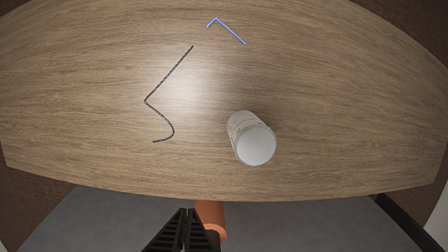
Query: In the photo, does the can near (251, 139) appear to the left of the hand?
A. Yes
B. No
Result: B
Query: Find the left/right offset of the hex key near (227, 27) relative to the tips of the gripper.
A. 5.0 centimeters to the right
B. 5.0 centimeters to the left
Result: A
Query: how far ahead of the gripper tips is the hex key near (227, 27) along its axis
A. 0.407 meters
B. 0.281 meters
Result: B
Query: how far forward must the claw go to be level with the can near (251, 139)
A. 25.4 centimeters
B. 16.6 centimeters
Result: B
